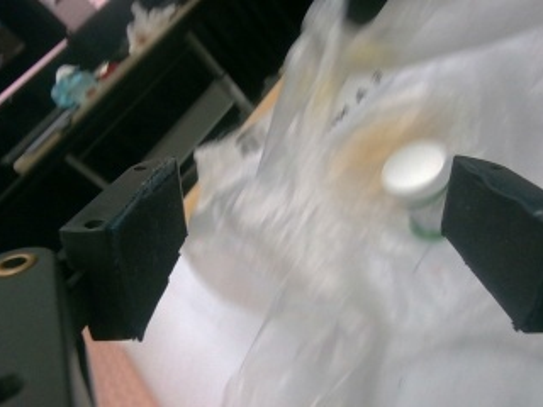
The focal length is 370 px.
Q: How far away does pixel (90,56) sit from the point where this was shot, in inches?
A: approximately 61.5 in
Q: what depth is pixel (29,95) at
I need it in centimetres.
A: approximately 160.9 cm
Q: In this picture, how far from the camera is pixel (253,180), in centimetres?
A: approximately 38.9 cm
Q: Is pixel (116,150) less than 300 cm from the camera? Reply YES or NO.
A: YES
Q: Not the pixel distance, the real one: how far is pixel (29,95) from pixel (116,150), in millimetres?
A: approximately 417 mm
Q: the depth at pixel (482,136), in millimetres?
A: approximately 267 mm
